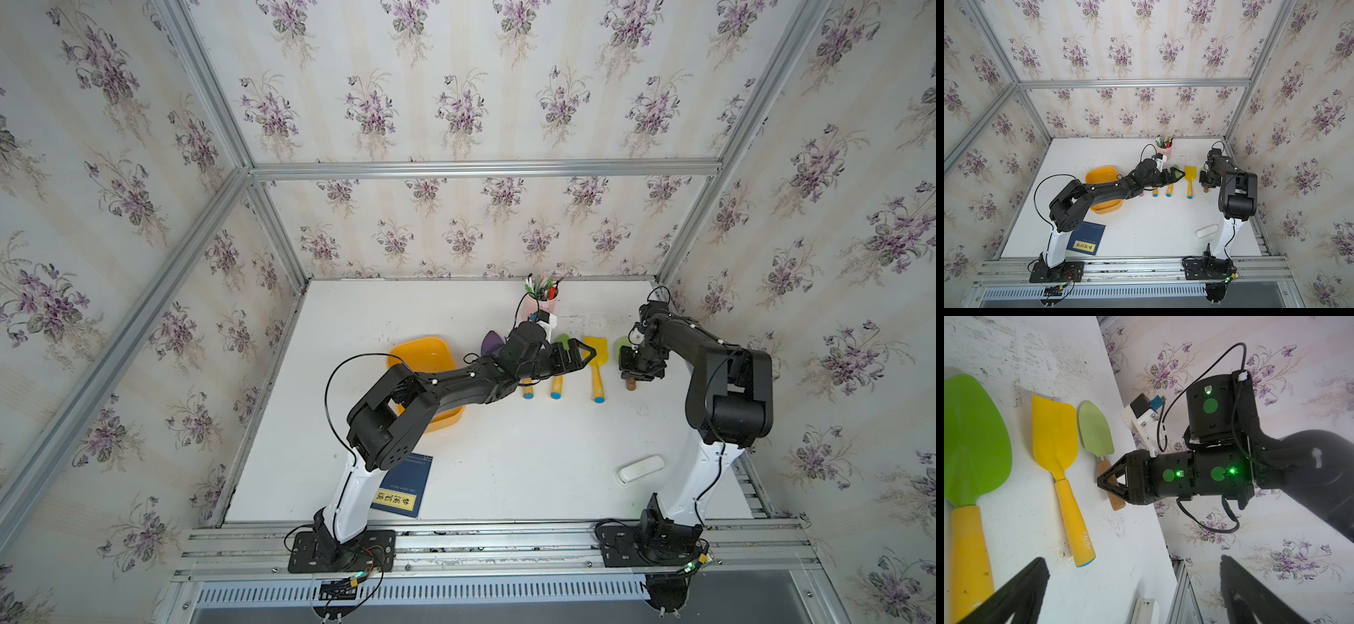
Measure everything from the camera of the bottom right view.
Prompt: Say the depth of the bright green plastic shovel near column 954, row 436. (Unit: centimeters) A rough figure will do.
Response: 14 cm or so.

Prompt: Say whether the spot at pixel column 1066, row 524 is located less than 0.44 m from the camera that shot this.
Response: yes

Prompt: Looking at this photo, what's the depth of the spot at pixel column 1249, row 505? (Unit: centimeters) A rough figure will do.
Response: The depth is 49 cm.

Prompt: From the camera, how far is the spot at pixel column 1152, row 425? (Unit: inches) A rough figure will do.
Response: Roughly 10 in.

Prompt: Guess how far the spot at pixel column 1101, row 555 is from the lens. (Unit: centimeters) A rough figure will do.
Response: That's 27 cm.

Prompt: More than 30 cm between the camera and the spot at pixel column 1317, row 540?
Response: yes

